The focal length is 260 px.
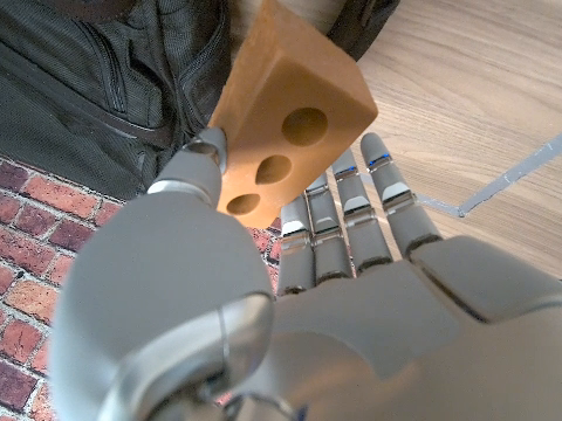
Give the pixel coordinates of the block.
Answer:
[289, 111]

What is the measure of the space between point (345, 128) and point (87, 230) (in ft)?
2.390

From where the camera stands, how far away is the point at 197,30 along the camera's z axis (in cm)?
20.2

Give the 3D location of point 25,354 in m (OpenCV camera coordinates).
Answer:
(-0.508, 0.266, 0.541)

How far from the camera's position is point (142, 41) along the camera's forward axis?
8.20 inches

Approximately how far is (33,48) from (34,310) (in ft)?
1.858

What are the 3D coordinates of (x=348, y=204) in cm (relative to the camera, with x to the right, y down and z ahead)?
(3.4, -0.3, 13.1)

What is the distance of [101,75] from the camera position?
0.774 ft

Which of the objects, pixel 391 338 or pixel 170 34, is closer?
pixel 391 338

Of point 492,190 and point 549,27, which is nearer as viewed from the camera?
point 549,27

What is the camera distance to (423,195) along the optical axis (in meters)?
0.373

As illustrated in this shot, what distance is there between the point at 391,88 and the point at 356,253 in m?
0.213

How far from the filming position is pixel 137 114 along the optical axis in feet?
0.871

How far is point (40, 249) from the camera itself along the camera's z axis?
638 millimetres

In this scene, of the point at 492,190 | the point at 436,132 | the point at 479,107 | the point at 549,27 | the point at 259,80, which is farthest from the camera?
the point at 492,190

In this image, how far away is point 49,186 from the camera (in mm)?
700

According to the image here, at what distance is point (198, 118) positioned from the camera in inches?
10.89

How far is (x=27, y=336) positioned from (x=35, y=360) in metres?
0.054
